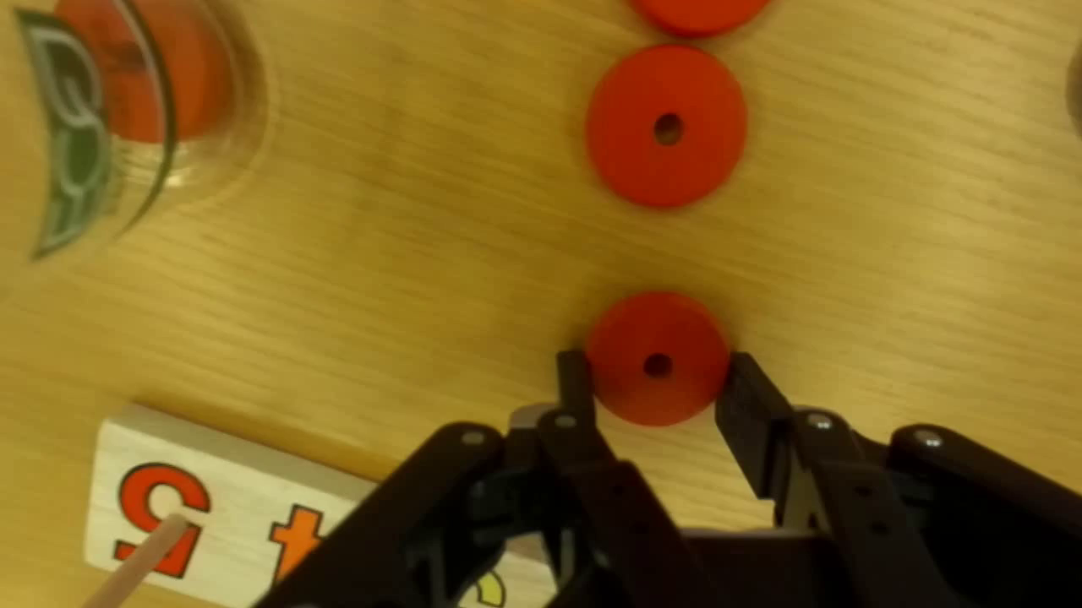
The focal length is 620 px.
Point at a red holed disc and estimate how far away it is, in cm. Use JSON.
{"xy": [655, 343], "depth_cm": 16.1}
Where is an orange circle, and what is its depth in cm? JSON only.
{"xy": [666, 95], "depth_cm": 14.0}
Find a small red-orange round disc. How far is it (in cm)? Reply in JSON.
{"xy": [193, 49], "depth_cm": 13.7}
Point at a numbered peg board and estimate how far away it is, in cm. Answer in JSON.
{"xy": [265, 501], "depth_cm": 18.3}
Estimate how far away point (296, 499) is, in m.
0.18
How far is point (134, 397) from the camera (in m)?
0.18
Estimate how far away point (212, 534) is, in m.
0.19
